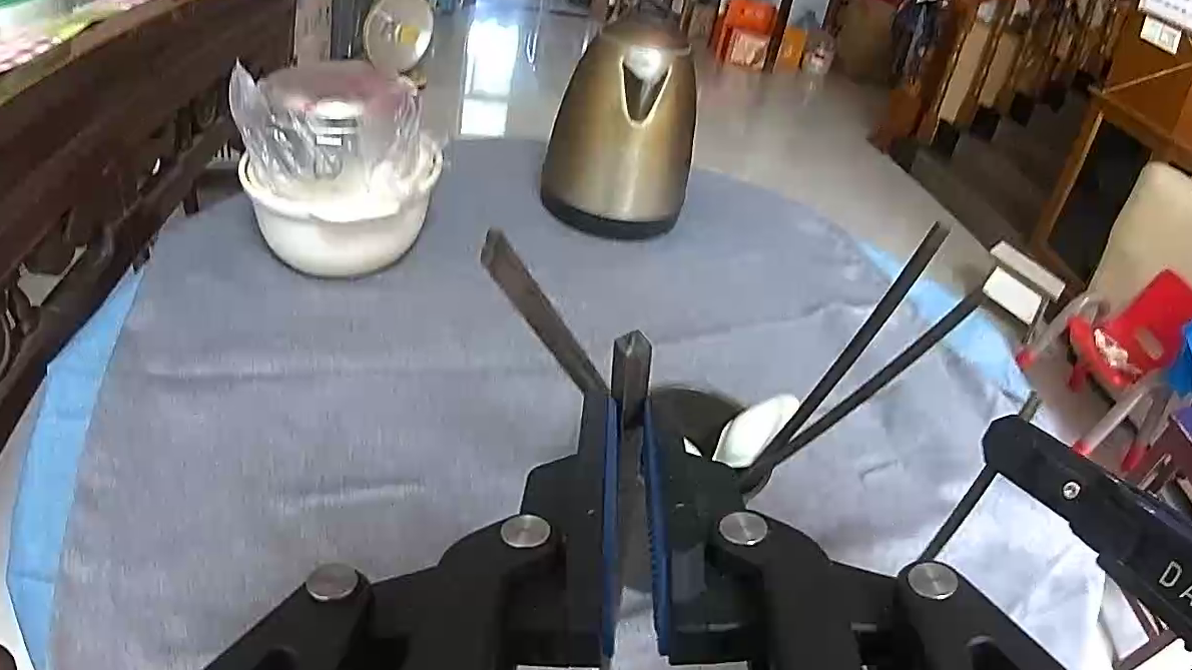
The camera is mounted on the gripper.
Looking at the image, the dark utensil cup located at column 701, row 416 is positioned relative to the kettle located at column 621, row 125 in this vertical direction: down.
the depth move for the kettle located at column 621, row 125 to reach the dark utensil cup located at column 701, row 416, relative to the camera, is closer
